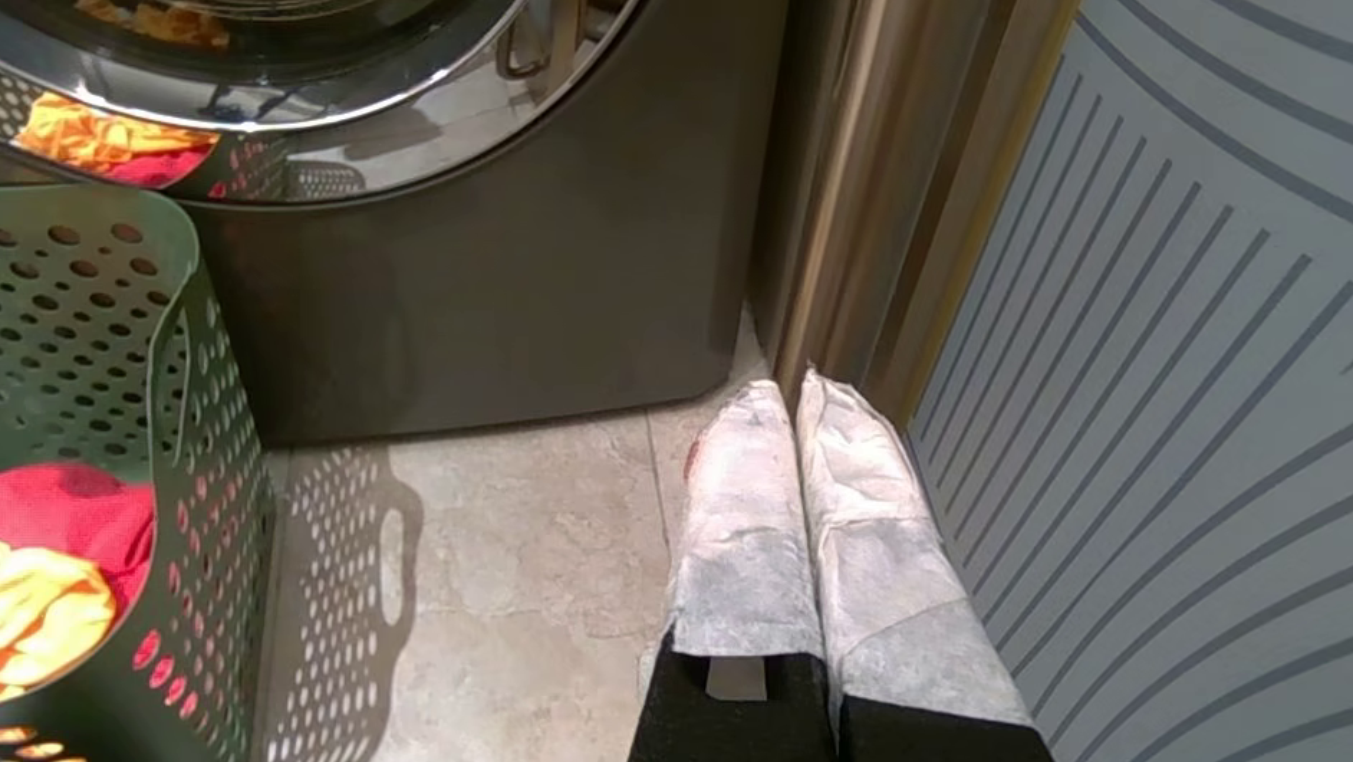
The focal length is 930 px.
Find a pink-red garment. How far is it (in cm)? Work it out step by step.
Location: (154, 171)
Edge pixels: (108, 176), (196, 166)
Size in the image = √((196 - 108)² + (176 - 166)²) = 89 px
Real size ≈ 5.9 cm
Depth = focal length × real size / size in the image = 930 × 5.9 / 89 = 61.7 cm
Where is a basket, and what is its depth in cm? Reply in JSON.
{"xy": [6, 315], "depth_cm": 67.3}
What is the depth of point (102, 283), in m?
0.664
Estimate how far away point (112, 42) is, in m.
0.552
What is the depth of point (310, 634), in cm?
77.0
